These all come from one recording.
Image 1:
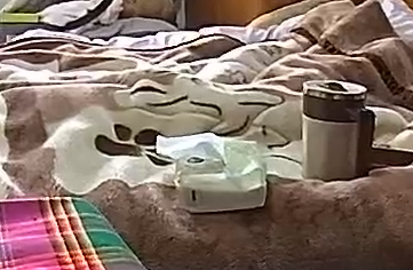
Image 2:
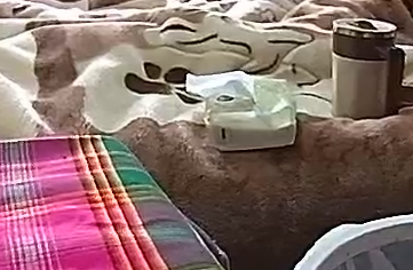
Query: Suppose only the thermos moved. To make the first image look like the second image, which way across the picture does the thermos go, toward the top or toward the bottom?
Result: Toward the top
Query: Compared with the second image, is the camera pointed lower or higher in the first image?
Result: Higher
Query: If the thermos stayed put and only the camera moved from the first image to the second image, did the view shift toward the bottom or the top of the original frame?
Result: The bottom
